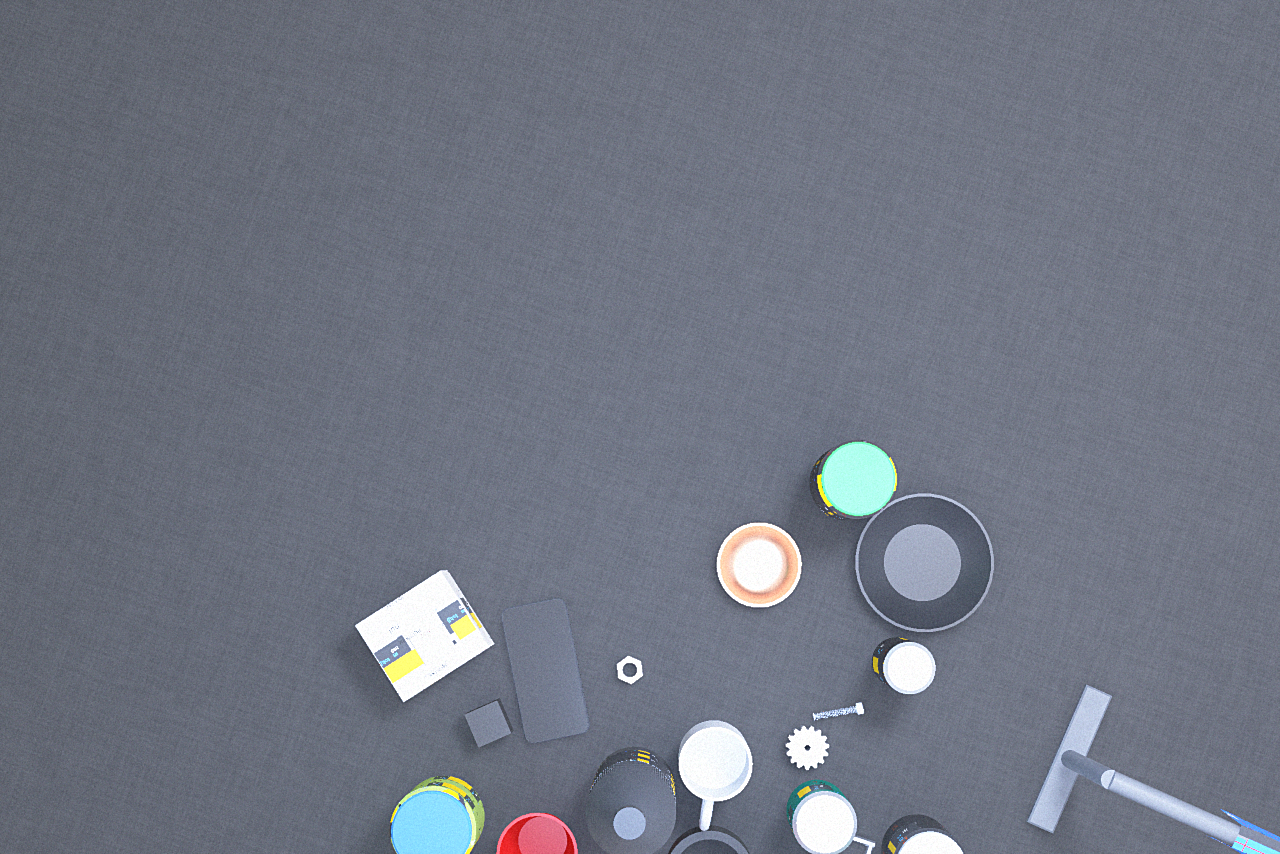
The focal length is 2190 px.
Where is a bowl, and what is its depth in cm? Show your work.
Pixel: (759, 564)
Endpoints: (717, 565), (800, 565)
Span in pixels = 800 - 717 = 83 px
Actual span: about 8.9 cm
Distance = focal length * actual span / span in pixels = 2190 * 8.9 / 83 = 234.8 cm
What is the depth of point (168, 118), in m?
2.40
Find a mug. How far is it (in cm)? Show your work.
Pixel: (714, 764)
Endpoints: (685, 783), (751, 758)
Span in pixels = sqrt((751 - 685)^2 + (783 - 758)^2) = 71 px
Actual span: about 7.6 cm
Distance = focal length * actual span / span in pixels = 2190 * 7.6 / 71 = 234.4 cm
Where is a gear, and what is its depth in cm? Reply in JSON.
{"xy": [809, 753], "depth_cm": 233.3}
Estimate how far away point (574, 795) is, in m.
2.35
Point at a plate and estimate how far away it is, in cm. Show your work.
Pixel: (924, 562)
Endpoints: (855, 563), (993, 563)
Span in pixels = 993 - 855 = 138 px
Actual span: about 14.8 cm
Distance = focal length * actual span / span in pixels = 2190 * 14.8 / 138 = 234.9 cm
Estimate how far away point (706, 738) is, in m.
2.35
